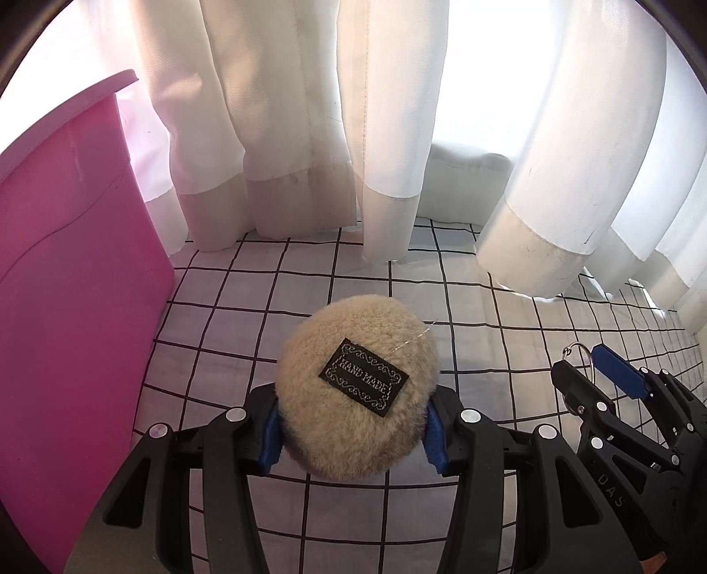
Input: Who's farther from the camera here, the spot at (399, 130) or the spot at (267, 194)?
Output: The spot at (267, 194)
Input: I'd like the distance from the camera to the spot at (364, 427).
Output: 76 mm
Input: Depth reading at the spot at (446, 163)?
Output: 220 mm
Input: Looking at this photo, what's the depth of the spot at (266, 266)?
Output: 229 mm
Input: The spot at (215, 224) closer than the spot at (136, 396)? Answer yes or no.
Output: No
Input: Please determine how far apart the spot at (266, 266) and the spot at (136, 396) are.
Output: 158 mm
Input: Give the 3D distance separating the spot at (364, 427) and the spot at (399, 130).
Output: 151 mm
